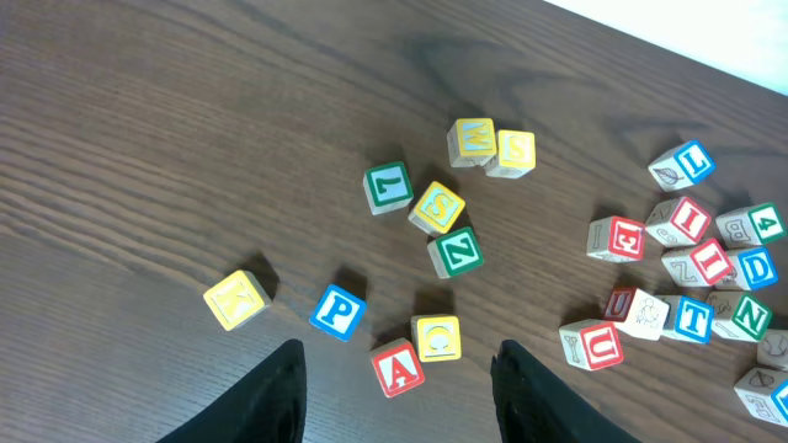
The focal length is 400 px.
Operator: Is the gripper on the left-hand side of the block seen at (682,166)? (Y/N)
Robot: Y
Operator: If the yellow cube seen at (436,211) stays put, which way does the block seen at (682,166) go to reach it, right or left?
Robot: left
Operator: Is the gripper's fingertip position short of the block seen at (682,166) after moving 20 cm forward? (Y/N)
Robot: Y
